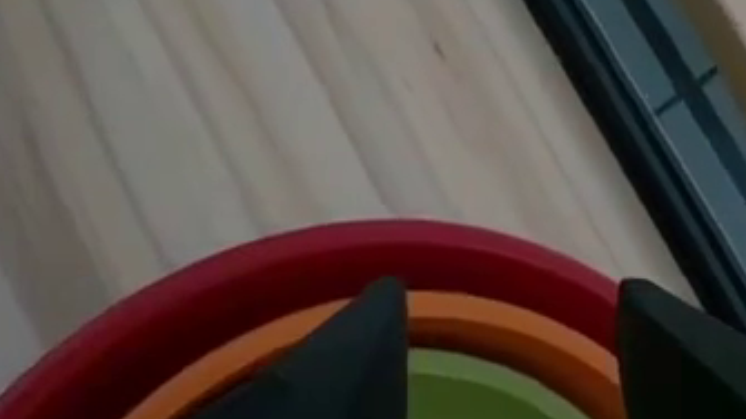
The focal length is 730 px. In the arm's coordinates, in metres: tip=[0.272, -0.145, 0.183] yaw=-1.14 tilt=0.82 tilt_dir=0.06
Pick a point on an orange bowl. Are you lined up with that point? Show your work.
Orange bowl: pixel (455, 324)
Going straight down, the gripper lands at: (286, 412)
Gap right in the picture ≈ 0.028 m
Gap up in the picture ≈ 0.016 m
Picture right, in the arm's axes = (cos(yaw), sin(yaw)) = (cos(-1.14), sin(-1.14)) = (0.418, -0.909)
Picture up, in the arm's axes = (-sin(yaw), cos(yaw)) = (0.909, 0.418)
Move = gap right × picture right + gap up × picture up = 0.028 × (0.418, -0.909) + 0.016 × (0.909, 0.418) = (0.026, -0.019) m
New position = tip + move = (0.272, -0.145) + (0.026, -0.019) = (0.298, -0.164) m
Distance to move = √(0.026² + (-0.019)²) = 0.032 m
Lined up (within 0.02 m)? 0.032 ≥ 0.02, so no
